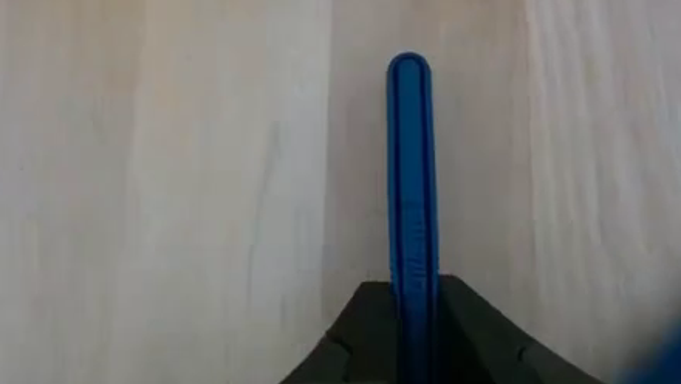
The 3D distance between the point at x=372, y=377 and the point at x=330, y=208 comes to 5.3 cm.
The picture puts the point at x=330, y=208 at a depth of 11.1 cm.
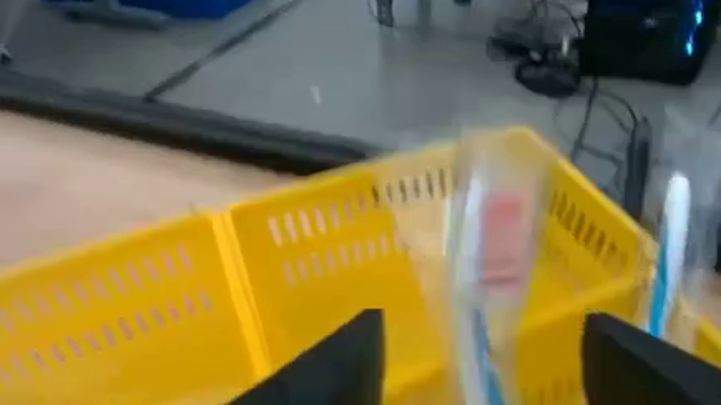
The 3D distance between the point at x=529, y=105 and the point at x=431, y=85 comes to 41.8 cm.
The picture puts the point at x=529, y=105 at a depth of 202.3 cm.
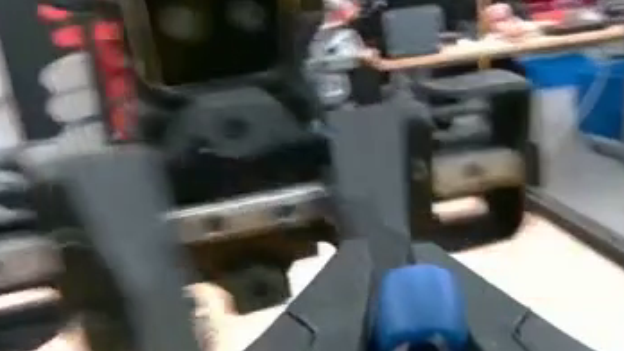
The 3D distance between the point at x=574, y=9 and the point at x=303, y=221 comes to 290.7 cm.
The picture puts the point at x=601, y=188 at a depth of 275.9 cm.
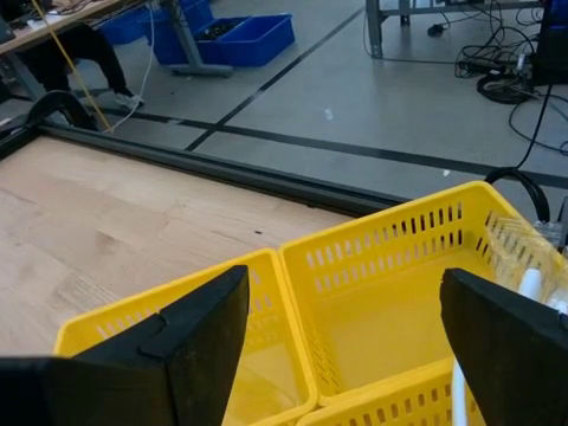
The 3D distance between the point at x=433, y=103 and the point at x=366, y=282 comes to 199.0 cm.
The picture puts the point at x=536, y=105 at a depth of 177.5 cm.
